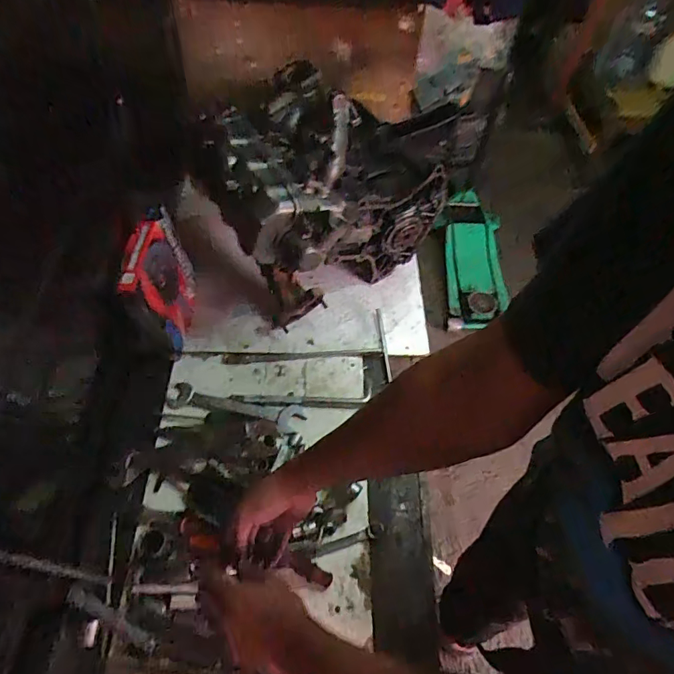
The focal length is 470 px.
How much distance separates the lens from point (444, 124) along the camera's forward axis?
96.5 centimetres

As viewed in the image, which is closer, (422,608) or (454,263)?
(422,608)

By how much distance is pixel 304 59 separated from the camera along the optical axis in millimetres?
1077

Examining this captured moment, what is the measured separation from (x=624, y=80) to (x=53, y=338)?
94.27 inches

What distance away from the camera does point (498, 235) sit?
79.42 inches

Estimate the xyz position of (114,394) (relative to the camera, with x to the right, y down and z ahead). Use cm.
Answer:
(-39.6, 10.2, 83.8)

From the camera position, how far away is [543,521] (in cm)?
42.7

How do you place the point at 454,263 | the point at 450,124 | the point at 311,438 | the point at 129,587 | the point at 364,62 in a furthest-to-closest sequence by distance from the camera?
the point at 454,263, the point at 364,62, the point at 450,124, the point at 311,438, the point at 129,587

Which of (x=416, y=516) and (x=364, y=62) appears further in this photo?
(x=364, y=62)

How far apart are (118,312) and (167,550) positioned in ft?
1.25

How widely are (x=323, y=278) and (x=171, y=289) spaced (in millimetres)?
310

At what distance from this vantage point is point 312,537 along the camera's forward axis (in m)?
0.73

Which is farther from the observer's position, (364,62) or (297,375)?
(364,62)

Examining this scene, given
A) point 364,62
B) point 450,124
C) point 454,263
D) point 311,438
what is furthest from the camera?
point 454,263

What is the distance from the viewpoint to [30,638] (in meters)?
0.62

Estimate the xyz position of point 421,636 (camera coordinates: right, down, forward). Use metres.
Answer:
(0.118, 0.420, 0.662)

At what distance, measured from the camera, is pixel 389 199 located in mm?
863

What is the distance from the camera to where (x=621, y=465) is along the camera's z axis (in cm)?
28.4

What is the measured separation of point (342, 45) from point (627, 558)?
112.9 centimetres

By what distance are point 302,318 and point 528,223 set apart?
1605 millimetres

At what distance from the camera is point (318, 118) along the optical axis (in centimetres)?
88.8

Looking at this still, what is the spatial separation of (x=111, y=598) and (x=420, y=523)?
0.46 meters

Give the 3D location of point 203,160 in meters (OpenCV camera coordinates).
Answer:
(-0.250, -0.332, 0.886)
